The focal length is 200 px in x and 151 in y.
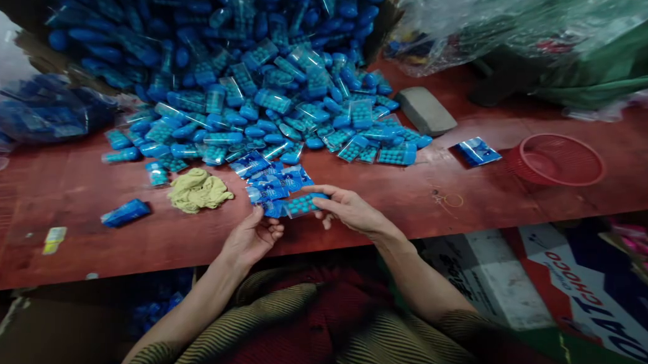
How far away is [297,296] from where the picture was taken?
0.273 meters

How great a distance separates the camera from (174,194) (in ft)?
1.033

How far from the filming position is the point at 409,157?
422 mm

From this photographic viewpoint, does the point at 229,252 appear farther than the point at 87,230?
No

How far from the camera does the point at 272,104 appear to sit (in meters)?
0.359

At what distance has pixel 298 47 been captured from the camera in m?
0.367

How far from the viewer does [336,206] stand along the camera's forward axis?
10.82 inches

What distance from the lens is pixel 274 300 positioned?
0.265 metres

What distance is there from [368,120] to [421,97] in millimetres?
149

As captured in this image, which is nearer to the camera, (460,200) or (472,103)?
(460,200)

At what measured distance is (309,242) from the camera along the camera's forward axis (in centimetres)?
34.4

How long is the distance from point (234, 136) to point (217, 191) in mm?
143

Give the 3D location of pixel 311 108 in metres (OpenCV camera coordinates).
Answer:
(-0.027, -0.196, 0.393)

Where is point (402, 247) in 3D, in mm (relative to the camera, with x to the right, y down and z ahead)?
(99, 113, 275)

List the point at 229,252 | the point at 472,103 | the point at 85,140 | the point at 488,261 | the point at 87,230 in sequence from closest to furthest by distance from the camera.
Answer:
the point at 229,252, the point at 87,230, the point at 85,140, the point at 472,103, the point at 488,261

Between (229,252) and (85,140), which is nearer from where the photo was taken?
(229,252)

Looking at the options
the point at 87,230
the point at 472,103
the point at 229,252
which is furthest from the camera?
the point at 472,103

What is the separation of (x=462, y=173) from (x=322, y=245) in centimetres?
34.4

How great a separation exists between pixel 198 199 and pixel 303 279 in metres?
0.257

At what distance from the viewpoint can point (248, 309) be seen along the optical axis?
0.242 meters

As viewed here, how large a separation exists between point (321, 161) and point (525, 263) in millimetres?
936

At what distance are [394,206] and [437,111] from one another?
0.924ft

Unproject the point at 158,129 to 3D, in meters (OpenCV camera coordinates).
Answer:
(-0.318, -0.135, 0.329)
